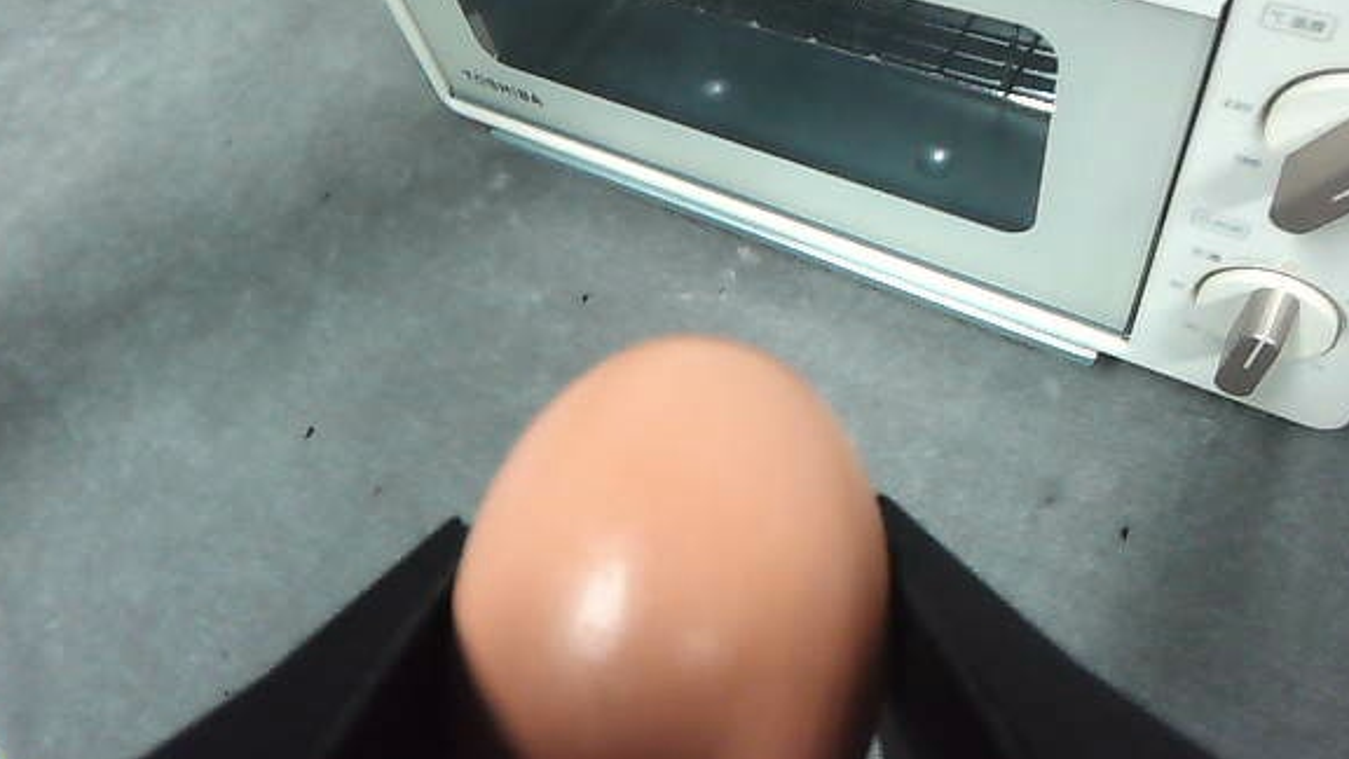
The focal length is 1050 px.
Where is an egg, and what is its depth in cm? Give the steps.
Location: (673, 589)
Edge pixels: (453, 595), (888, 595)
Apparent size = 888 - 453 = 435 px
Real size: about 4.0 cm
Depth = focal length * real size / apparent size = 1050 * 4.0 / 435 = 9.7 cm
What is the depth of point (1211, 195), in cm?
26.6
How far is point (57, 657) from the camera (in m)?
0.391
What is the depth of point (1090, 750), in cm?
7.3
